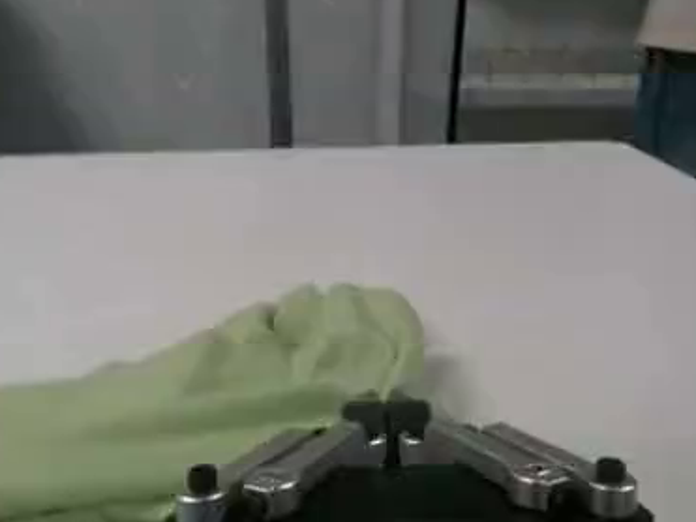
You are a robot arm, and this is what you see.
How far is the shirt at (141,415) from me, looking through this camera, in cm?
23.9 centimetres, roughly.
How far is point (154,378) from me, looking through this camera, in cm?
25.9 centimetres, roughly.
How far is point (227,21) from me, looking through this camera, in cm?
171.1 centimetres, roughly.
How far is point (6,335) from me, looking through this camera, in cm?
30.4 centimetres, roughly.
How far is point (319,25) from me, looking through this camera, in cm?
173.7 centimetres, roughly.
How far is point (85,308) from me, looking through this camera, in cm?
32.7 centimetres, roughly.
